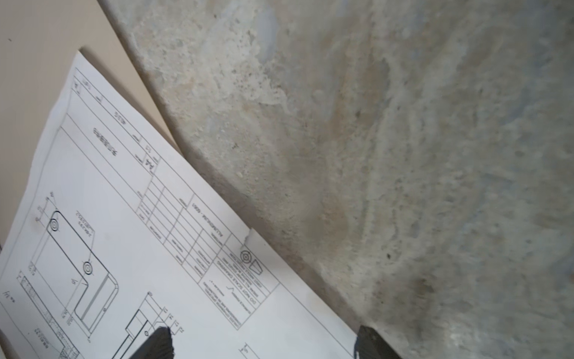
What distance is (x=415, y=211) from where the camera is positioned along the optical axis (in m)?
0.100

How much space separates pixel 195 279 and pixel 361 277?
0.285 feet

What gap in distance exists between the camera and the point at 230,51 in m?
0.120

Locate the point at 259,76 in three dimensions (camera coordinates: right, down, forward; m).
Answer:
(-0.013, -0.043, 0.116)

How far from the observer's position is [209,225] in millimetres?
129

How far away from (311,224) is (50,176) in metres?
0.190

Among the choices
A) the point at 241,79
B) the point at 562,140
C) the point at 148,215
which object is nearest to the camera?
the point at 562,140

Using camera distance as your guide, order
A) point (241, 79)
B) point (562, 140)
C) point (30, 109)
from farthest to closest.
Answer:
point (30, 109), point (241, 79), point (562, 140)

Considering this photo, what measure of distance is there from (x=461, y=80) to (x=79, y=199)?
8.47 inches

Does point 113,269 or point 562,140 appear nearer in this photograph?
point 562,140

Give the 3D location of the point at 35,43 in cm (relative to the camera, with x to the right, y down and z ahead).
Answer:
(-17.3, -8.8, 16.3)

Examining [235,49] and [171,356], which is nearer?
[171,356]

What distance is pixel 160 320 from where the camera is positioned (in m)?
0.143

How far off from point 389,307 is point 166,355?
8.7 centimetres

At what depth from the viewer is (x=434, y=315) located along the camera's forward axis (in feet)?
0.325

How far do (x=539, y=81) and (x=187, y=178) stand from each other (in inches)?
5.57

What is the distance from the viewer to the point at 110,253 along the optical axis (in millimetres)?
153

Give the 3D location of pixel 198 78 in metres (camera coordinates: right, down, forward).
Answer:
(-0.045, -0.047, 0.126)

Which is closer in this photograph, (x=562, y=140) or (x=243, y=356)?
(x=562, y=140)

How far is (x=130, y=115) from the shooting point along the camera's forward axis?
140 millimetres

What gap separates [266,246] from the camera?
119 millimetres

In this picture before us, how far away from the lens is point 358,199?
0.346ft

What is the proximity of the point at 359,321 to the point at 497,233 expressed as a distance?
59 mm
